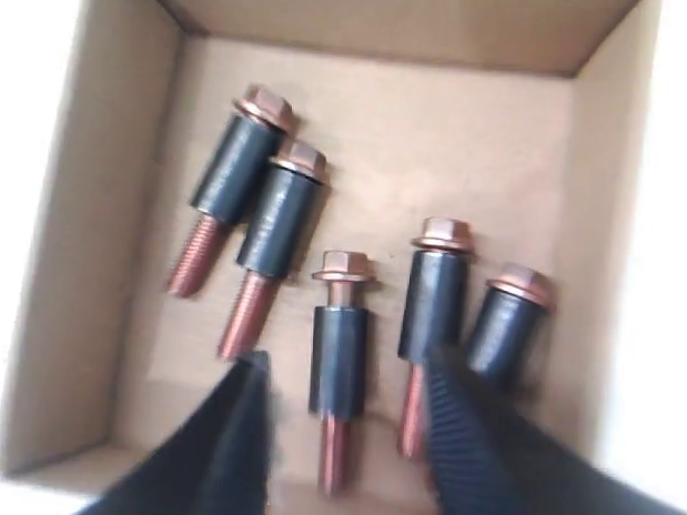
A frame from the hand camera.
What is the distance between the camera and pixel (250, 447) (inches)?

about 3.4 in

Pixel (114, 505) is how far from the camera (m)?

about 0.071 m

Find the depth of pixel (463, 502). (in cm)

about 8.1 cm

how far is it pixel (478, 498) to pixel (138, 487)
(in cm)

about 4.6 cm

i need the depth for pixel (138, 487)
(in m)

about 0.075 m

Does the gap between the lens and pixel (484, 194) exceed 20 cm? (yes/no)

no

